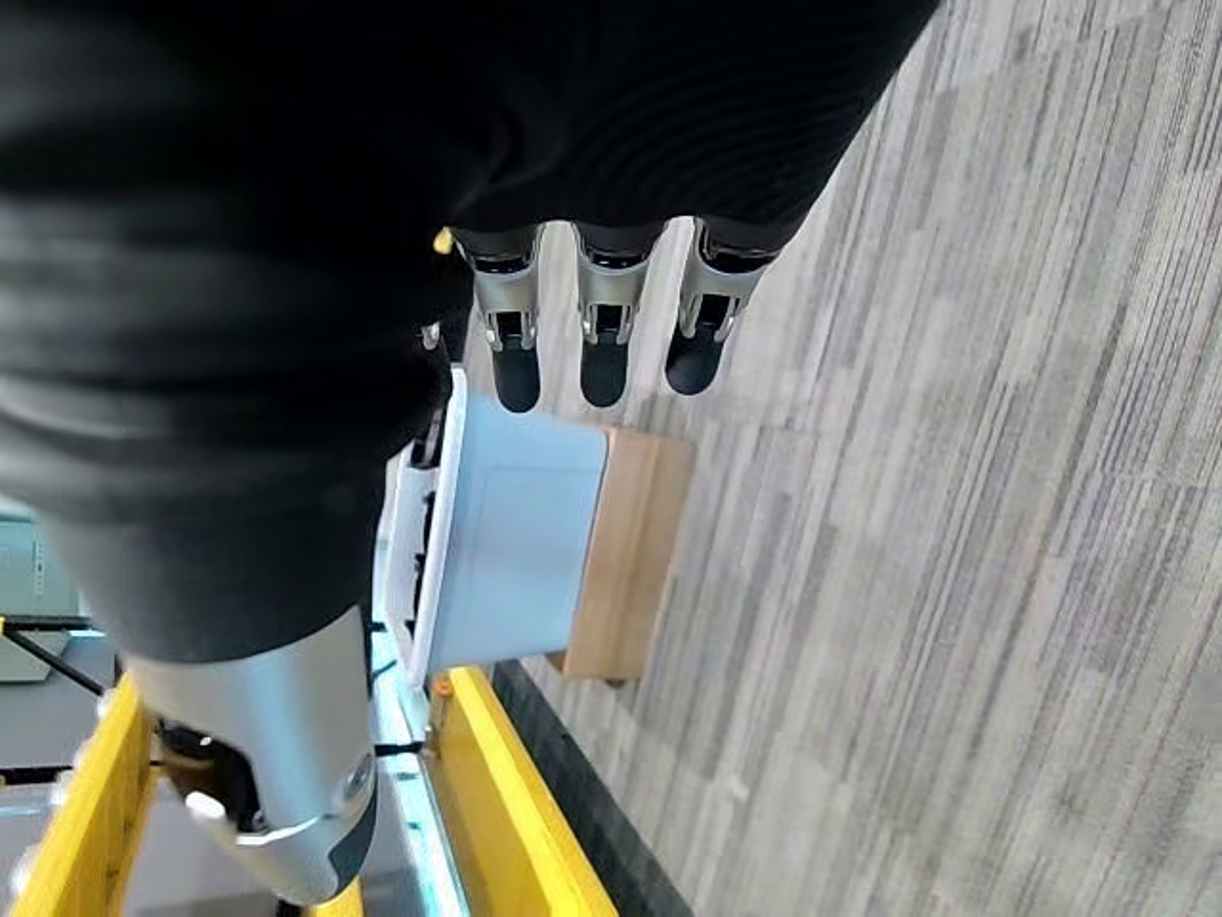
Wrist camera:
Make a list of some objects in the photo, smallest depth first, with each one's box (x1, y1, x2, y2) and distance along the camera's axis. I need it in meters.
- white plastic bin: [378, 369, 607, 686]; 0.884 m
- yellow metal frame: [426, 667, 617, 917]; 1.095 m

